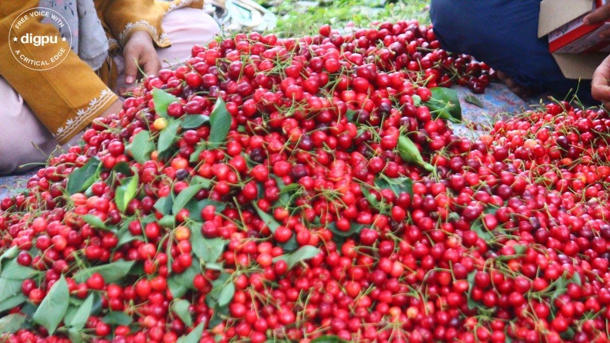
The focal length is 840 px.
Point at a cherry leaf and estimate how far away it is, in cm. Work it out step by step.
Location: (53, 306)
Edges: (44, 326), (64, 278)
Size in the image = √((64 − 44)² + (326 − 278)²) = 52 px
Real size ≈ 6.9 cm
Distance = focal length × real size ÷ size in the image = 840 × 6.9 ÷ 52 = 111.5 cm
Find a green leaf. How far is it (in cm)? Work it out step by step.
Location: (106, 271)
Edges: (72, 278), (132, 266)
Size in the image = √((132 − 72)² + (278 − 266)²) = 61 px
Real size ≈ 8.1 cm
Distance = focal length × real size ÷ size in the image = 840 × 8.1 ÷ 61 = 111.5 cm
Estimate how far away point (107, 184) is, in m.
1.197
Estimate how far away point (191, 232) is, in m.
1.124
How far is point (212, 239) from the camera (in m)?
1.124
